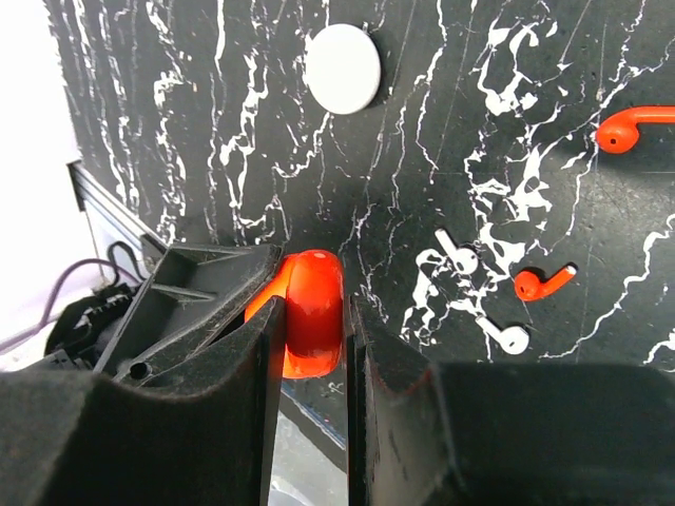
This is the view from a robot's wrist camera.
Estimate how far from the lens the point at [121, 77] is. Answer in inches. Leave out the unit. 17.6
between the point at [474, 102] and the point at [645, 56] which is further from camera point at [474, 102]
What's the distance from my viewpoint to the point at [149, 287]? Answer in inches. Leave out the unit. 7.9
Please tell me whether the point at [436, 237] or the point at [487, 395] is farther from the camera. point at [436, 237]
